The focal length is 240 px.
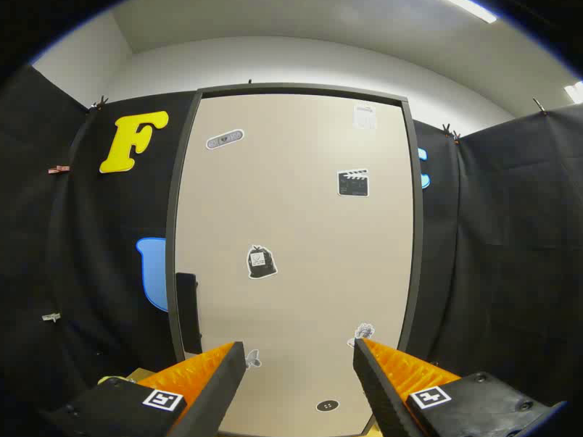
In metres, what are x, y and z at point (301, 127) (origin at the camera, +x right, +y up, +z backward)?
(0.013, 0.160, -0.337)

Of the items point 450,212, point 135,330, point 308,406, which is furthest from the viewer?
point 450,212

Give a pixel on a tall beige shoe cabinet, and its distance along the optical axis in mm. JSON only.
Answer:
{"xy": [294, 262], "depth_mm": 315}

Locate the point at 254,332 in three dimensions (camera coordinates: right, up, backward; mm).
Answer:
(-55, -186, -303)

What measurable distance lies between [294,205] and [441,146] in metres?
1.05

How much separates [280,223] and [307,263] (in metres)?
0.07

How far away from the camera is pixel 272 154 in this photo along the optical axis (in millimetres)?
332

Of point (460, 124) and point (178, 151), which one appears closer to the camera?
point (178, 151)

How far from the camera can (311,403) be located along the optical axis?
11.54 inches

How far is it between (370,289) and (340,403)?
0.867ft

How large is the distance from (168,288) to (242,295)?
0.379 ft

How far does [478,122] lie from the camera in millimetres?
1095

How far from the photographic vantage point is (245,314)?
1.002 feet

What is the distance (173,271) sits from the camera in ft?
1.01

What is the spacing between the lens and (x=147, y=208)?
0.75 m

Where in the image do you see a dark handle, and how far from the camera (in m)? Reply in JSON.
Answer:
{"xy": [187, 313], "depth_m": 0.298}

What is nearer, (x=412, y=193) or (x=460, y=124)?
(x=412, y=193)

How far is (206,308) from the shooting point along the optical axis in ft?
1.00

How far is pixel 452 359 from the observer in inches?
27.41
